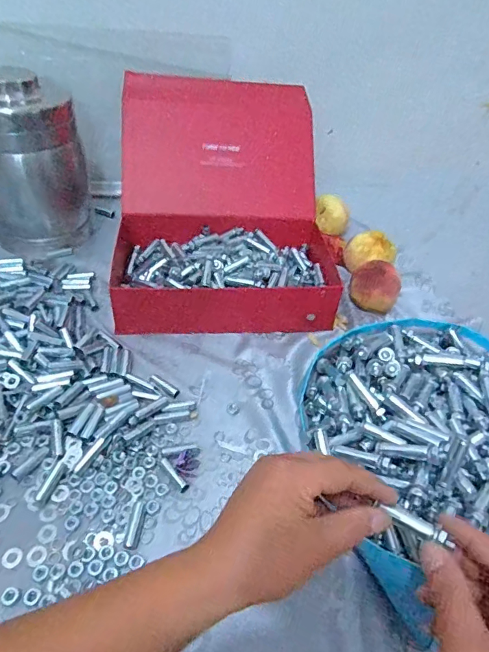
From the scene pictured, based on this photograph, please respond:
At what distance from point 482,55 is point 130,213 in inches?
31.34

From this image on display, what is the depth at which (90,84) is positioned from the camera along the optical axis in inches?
31.34

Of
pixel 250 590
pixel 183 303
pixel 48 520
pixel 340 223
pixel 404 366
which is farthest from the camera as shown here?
pixel 340 223

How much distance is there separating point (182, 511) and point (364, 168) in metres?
0.848

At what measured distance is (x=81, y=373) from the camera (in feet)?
1.722

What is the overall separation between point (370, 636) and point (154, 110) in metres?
0.701

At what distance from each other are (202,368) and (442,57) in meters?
0.813

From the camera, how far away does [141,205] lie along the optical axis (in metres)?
0.683

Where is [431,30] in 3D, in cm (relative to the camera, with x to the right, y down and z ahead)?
(35.8, -56.5, 86.5)

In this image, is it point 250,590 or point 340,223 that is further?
point 340,223

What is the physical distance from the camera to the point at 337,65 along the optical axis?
86.2 centimetres

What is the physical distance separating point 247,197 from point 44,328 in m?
0.366

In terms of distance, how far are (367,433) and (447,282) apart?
3.566ft

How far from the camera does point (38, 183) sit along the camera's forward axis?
2.182 feet

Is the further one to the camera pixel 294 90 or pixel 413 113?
pixel 413 113

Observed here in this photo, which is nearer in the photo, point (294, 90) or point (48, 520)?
point (48, 520)

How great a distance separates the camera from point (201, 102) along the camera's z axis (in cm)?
71.6

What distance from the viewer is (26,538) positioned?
40.1 centimetres

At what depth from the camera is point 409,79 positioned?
917 mm

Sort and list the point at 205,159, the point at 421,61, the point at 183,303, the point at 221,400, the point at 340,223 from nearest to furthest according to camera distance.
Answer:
1. the point at 221,400
2. the point at 183,303
3. the point at 205,159
4. the point at 340,223
5. the point at 421,61

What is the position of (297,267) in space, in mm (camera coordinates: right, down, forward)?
(80, -87, 680)

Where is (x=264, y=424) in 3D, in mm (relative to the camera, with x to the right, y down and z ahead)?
(22, 112, 510)

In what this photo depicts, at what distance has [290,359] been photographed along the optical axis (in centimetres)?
58.0
